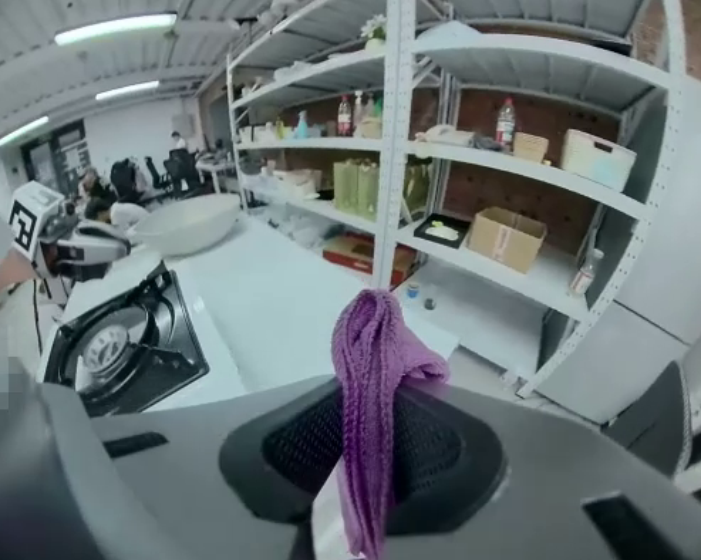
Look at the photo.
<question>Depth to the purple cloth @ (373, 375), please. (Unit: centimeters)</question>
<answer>9.3 cm</answer>
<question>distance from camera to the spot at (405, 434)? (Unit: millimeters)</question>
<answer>80 mm</answer>
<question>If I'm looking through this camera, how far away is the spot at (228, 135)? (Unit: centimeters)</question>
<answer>246.2 cm</answer>
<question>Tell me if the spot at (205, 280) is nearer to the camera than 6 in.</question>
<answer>no</answer>
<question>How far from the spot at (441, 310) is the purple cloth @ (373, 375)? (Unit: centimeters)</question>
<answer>118.7 cm</answer>
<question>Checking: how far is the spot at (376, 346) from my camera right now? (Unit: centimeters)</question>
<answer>9.8 cm</answer>
